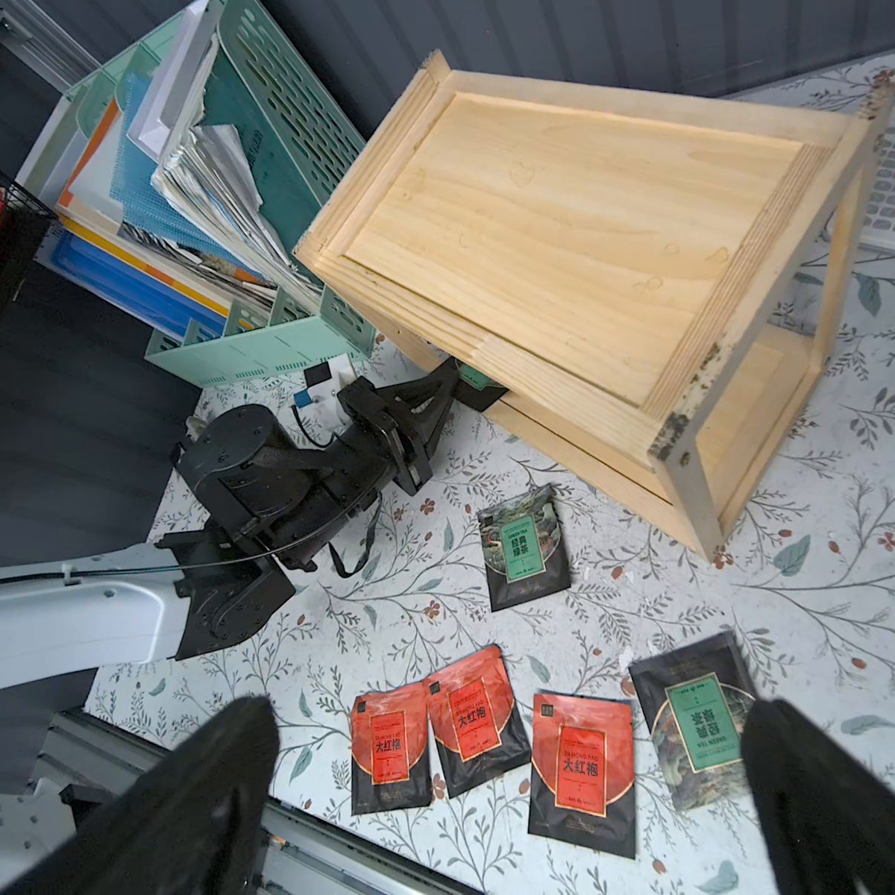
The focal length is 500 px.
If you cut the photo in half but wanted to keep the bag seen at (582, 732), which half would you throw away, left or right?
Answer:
left
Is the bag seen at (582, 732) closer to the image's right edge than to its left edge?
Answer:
yes
